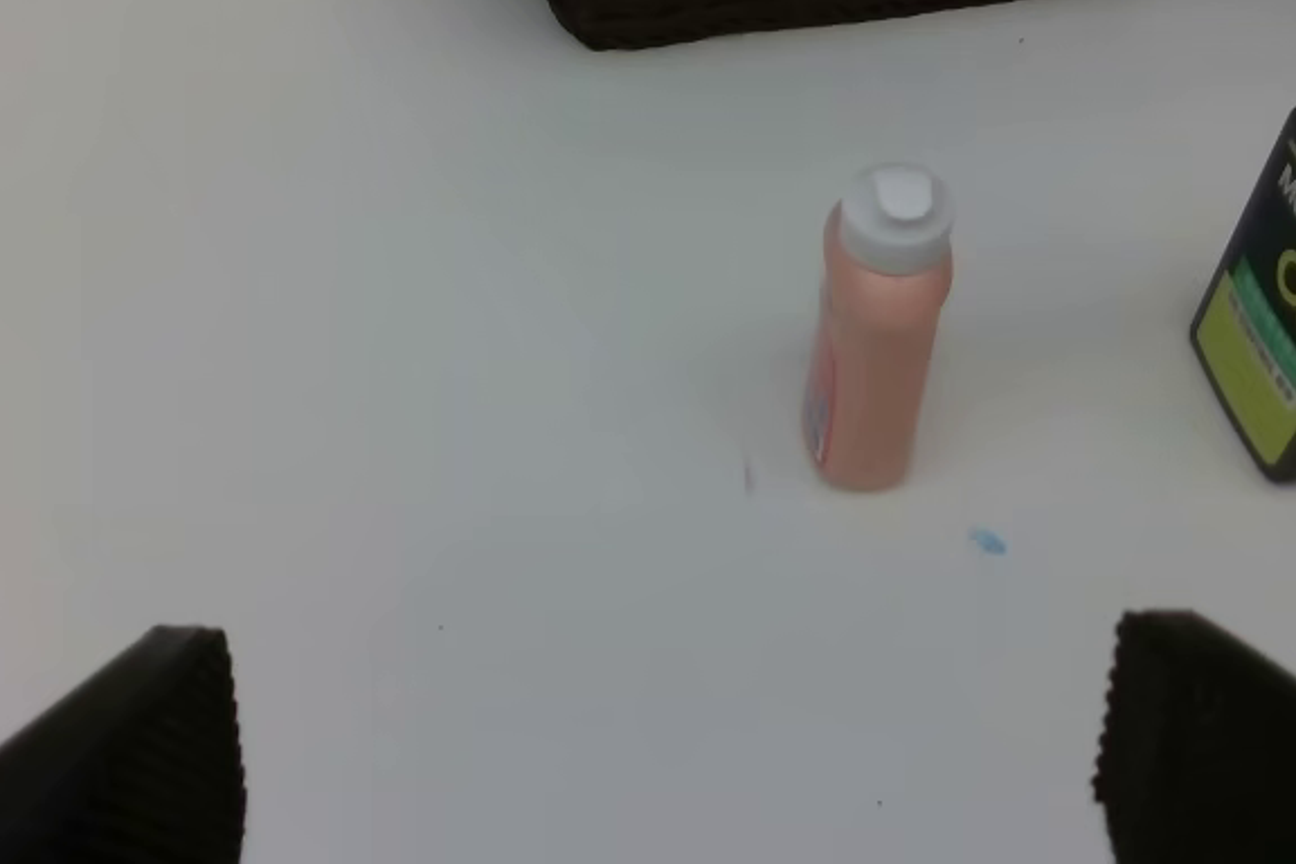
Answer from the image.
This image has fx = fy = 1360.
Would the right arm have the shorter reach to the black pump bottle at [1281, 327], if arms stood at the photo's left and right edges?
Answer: Yes.
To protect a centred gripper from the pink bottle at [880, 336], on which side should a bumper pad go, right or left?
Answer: Right.
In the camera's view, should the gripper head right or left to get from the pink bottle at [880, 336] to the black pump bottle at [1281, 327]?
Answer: Right.
